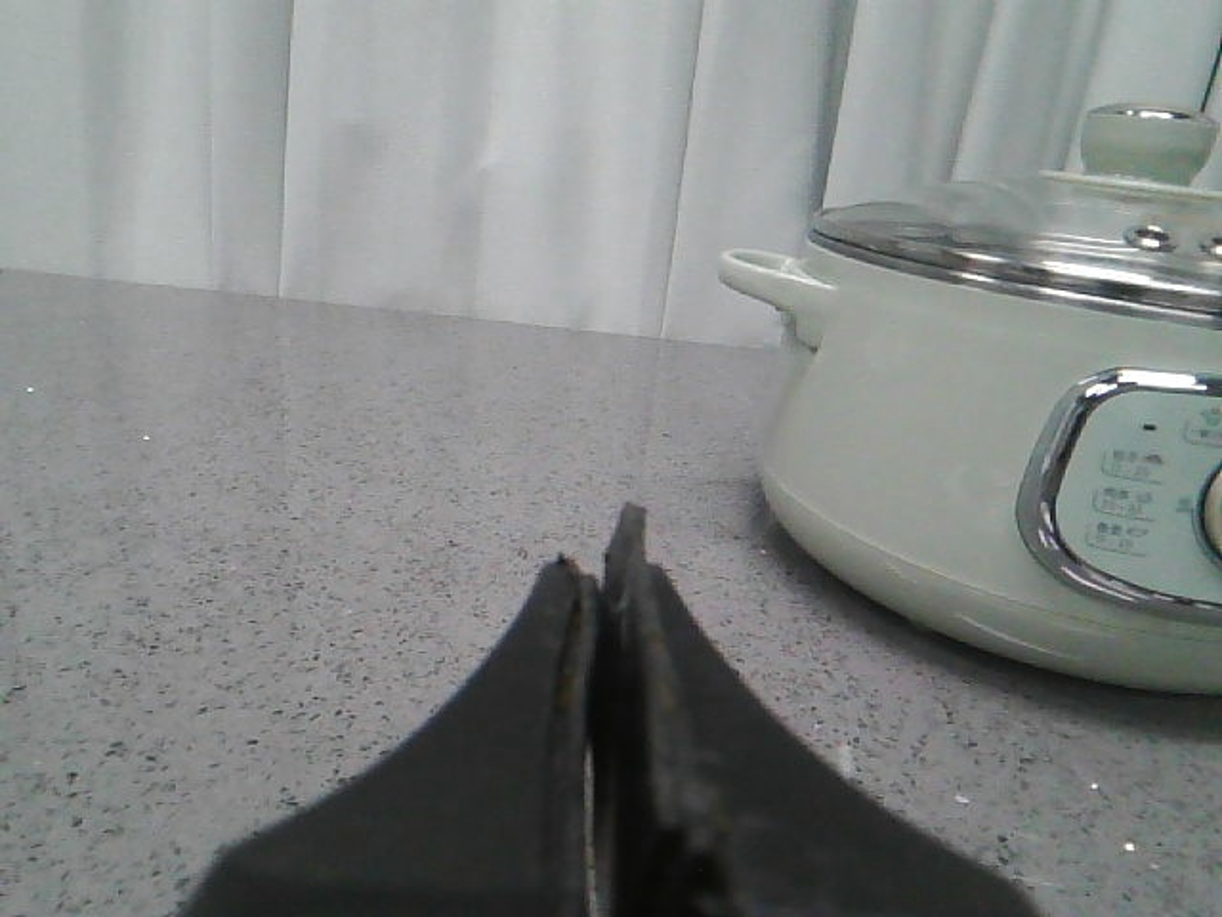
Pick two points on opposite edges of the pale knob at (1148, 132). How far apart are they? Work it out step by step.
True span ≈ 2.7 cm
Endpoints: (1142, 181), (1152, 105)
Span in pixels = sqrt((1152 - 1142)^2 + (181 - 105)^2) = 77 px
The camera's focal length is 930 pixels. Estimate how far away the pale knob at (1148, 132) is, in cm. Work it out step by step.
Distance = focal length * true span / span in pixels = 930 * 2.7 / 77 = 32.6 cm
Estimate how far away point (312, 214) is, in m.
0.747
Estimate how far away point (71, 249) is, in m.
0.756
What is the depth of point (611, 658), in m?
0.112
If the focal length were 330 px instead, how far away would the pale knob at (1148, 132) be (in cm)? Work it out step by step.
Distance = focal length * true span / span in pixels = 330 * 2.7 / 77 = 11.6 cm
